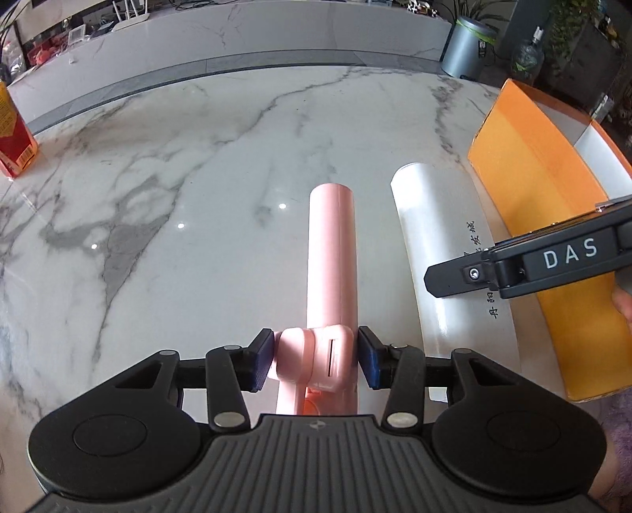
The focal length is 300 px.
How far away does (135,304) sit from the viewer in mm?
185

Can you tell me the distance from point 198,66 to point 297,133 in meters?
1.329

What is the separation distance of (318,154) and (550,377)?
11.95 inches

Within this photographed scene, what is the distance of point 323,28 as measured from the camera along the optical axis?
117.5cm

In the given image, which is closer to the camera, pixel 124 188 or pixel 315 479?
pixel 315 479

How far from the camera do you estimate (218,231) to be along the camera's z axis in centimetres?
22.0

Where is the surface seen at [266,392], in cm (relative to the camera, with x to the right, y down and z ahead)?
(-3.1, 8.0, 16.8)

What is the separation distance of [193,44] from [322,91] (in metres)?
1.292

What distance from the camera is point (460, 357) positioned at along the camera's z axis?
85 millimetres

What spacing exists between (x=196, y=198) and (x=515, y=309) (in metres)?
0.294

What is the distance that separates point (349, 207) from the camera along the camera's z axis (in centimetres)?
16.1

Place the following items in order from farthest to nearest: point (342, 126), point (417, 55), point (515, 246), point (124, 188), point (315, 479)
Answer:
point (417, 55) → point (342, 126) → point (124, 188) → point (515, 246) → point (315, 479)

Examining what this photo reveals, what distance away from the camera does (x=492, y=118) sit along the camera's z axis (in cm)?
23.9

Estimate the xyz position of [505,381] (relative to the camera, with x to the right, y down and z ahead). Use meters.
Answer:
(0.057, 0.035, 0.070)

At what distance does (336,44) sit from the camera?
50.42 inches

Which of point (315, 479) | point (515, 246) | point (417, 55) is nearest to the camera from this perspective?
point (315, 479)

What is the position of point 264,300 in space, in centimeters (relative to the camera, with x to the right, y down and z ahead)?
(-3.6, 2.5, 19.8)

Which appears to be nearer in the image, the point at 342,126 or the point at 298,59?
the point at 342,126

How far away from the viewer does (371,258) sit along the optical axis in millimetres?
222

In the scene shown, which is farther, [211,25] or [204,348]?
[211,25]

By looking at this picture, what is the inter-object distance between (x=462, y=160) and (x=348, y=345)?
0.279 m

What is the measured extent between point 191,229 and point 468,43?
176.2 cm

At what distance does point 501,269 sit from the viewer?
4.27 inches
